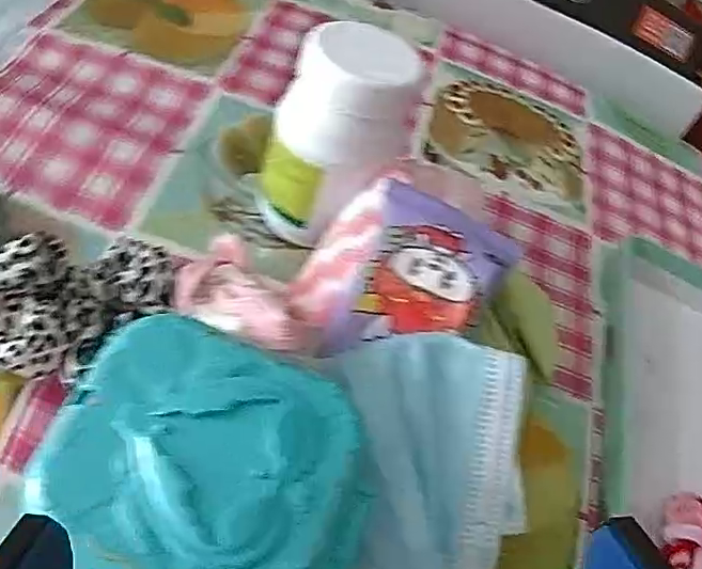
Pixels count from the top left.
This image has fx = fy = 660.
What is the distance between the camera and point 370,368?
22.6 cm
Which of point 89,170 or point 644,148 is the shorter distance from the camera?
Point 89,170
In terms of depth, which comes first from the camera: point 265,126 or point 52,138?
Point 52,138
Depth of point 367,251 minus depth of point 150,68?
-10.7 cm
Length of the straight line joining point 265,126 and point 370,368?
19.0 cm
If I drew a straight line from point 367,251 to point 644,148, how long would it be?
32.2 cm
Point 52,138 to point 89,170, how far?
3.1 cm
